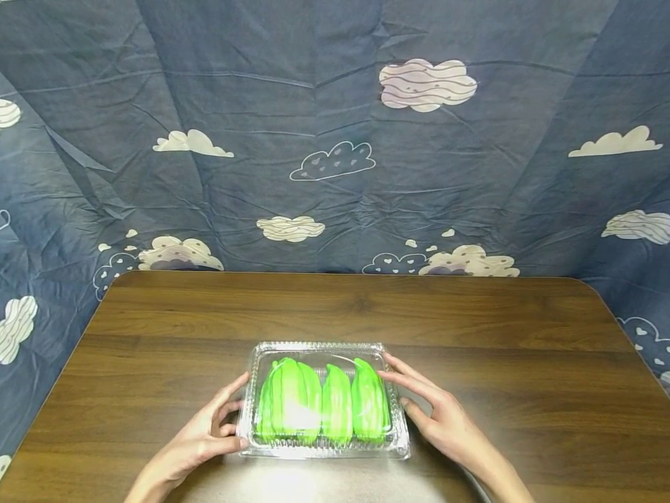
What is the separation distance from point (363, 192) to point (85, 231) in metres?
0.514

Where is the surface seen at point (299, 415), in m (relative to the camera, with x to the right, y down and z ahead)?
(-0.052, 0.258, 0.478)

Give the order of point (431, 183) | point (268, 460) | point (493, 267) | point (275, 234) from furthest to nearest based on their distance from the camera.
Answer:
point (493, 267), point (275, 234), point (431, 183), point (268, 460)

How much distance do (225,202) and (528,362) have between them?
1.950ft

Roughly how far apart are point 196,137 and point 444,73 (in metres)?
0.348

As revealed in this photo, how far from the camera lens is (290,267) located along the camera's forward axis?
70.6 cm

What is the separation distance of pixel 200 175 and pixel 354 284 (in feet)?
1.233

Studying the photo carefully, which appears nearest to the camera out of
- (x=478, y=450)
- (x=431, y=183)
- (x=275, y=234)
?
(x=478, y=450)

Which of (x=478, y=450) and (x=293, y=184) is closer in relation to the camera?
(x=478, y=450)

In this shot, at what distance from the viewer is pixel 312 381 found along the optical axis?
508 millimetres

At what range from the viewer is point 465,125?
0.487 metres

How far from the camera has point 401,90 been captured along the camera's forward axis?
0.458m

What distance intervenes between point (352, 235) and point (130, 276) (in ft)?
1.594

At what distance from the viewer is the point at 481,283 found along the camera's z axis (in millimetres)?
718

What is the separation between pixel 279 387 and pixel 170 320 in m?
0.295

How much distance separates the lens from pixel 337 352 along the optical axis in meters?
0.520

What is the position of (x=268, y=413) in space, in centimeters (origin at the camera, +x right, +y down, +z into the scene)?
(-9.5, 25.5, 47.2)

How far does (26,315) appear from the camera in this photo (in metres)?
0.465

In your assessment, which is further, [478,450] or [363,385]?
[363,385]

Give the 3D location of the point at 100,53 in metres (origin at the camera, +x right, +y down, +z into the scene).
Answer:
(-0.291, -0.275, 0.390)

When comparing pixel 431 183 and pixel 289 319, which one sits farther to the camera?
pixel 289 319

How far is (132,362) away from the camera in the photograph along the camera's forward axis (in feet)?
1.837

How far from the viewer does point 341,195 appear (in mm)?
581
